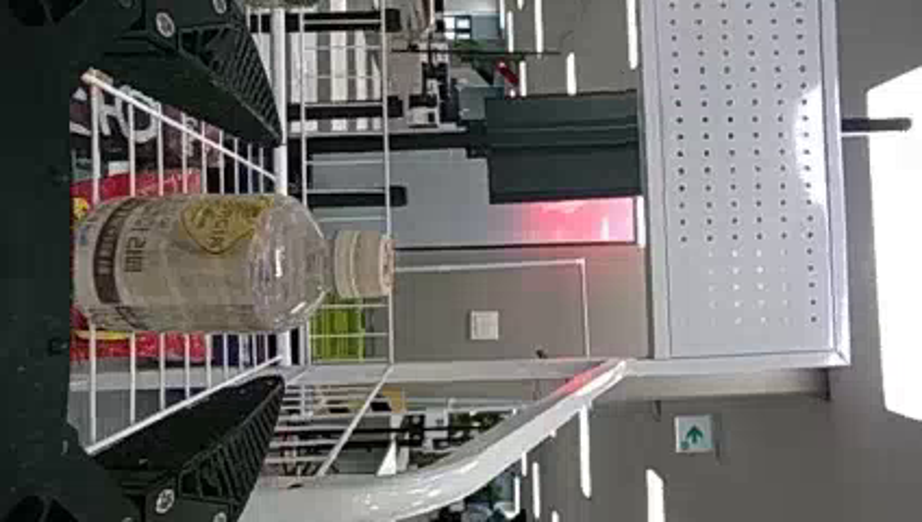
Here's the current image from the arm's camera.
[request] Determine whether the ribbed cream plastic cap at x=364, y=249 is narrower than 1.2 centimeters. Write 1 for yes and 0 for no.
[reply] 0
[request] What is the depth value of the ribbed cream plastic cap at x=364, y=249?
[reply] 20.4 centimeters or so.
